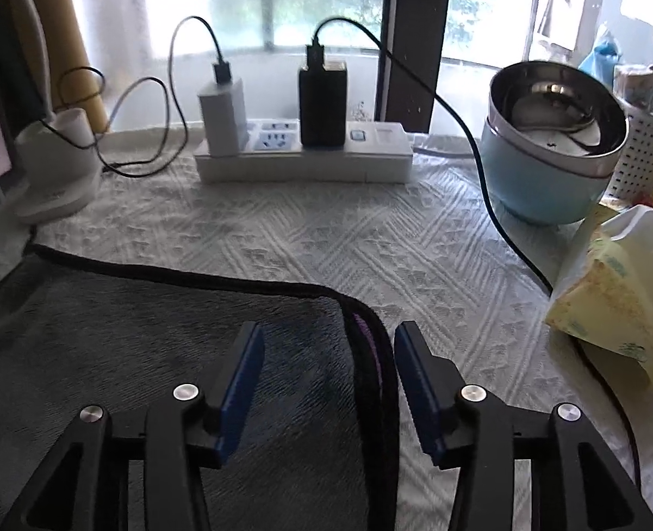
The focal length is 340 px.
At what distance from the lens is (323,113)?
246 mm

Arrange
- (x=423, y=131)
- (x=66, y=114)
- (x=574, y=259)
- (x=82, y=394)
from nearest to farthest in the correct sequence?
1. (x=82, y=394)
2. (x=574, y=259)
3. (x=66, y=114)
4. (x=423, y=131)

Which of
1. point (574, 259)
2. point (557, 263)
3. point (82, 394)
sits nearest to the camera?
point (82, 394)

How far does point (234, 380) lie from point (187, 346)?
0.093m

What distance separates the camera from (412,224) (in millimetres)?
241

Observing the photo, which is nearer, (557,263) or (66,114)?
(557,263)

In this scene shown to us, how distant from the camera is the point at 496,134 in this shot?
20.2cm

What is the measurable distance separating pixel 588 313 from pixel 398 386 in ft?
0.366

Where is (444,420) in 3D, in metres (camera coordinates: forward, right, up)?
(0.069, 0.027, -0.037)

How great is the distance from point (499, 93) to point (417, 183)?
0.107 meters

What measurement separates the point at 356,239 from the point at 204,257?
0.105m

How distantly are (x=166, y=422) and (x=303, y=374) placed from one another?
0.312 feet

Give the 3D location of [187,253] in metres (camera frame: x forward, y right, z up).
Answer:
(0.219, -0.097, 0.007)

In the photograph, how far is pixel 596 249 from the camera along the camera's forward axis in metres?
0.142

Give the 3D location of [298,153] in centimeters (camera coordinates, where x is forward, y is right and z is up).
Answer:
(26.3, -2.3, 9.1)

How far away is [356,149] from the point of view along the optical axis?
0.869ft

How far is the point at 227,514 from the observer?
10.7cm

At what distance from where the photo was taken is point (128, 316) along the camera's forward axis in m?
0.175

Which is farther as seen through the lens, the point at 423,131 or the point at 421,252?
the point at 423,131

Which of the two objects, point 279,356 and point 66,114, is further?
point 66,114

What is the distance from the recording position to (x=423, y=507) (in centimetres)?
11.6

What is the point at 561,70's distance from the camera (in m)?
0.192

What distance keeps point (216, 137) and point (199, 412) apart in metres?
0.232
